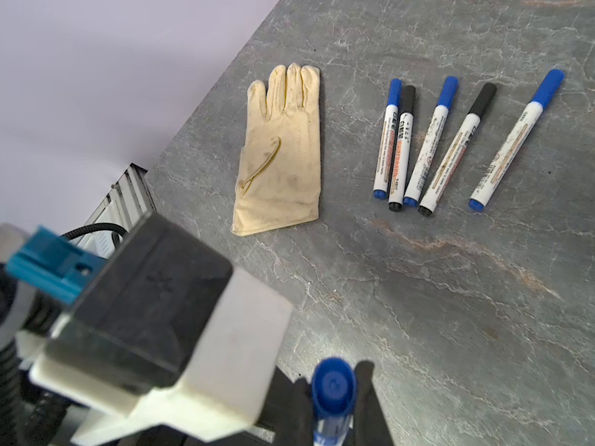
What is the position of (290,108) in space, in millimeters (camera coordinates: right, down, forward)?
(-7, -150, 460)

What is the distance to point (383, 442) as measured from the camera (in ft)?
0.225

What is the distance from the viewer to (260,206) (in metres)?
0.439

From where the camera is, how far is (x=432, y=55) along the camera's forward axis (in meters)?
0.365

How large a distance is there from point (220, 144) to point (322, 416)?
51.2cm

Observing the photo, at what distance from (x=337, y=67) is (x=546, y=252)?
0.333 m

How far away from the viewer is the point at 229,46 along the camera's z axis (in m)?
0.627

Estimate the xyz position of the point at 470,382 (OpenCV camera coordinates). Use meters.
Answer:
(0.136, 0.116, 0.253)

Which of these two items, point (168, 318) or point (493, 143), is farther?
point (493, 143)

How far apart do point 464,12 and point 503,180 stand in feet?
0.677

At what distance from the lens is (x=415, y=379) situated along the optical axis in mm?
277

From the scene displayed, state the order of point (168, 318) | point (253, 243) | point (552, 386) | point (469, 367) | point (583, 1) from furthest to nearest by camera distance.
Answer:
1. point (253, 243)
2. point (583, 1)
3. point (469, 367)
4. point (552, 386)
5. point (168, 318)

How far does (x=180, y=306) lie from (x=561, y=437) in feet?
0.890

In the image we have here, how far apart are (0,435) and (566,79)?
40.4 centimetres

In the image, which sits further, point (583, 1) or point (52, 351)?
point (583, 1)

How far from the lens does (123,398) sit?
8.2 cm

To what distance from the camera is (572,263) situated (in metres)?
0.235

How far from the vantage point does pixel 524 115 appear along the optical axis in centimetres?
27.4

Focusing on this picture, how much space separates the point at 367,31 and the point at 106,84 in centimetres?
44.2

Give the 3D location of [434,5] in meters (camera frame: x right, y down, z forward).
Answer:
(0.170, -0.251, 0.385)

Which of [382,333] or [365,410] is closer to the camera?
[365,410]

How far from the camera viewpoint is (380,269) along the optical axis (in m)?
0.324

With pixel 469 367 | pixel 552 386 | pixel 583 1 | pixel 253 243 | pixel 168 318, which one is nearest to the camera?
pixel 168 318
